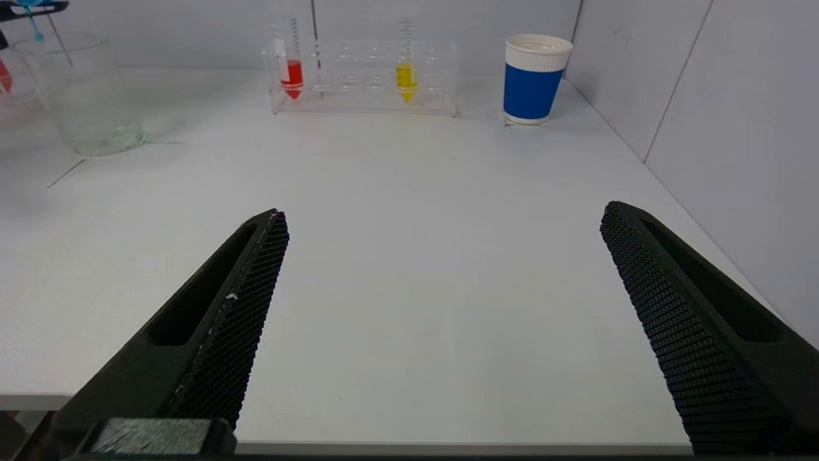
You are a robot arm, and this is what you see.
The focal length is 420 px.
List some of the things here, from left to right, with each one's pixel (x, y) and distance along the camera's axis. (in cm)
1. clear glass beaker: [76, 77]; 38.8 cm
2. tube with red liquid: [286, 42]; 49.8 cm
3. clear test tube rack: [340, 76]; 53.3 cm
4. tube with yellow liquid: [405, 73]; 51.5 cm
5. blue paper cup: [535, 64]; 46.9 cm

